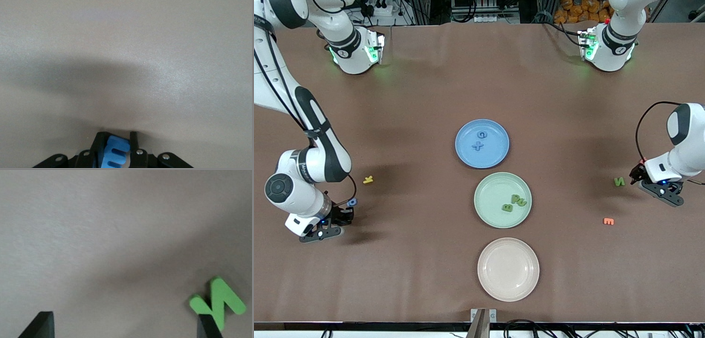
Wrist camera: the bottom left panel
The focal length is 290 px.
horizontal and vertical fingertip correction for the green letter seen at (217, 301) (inches; count right and up as positive): [2.5, 0.1]
forward gap from the fingertips along the gripper's pointing direction to the green letter seen at (217, 301) (inches): 1.6
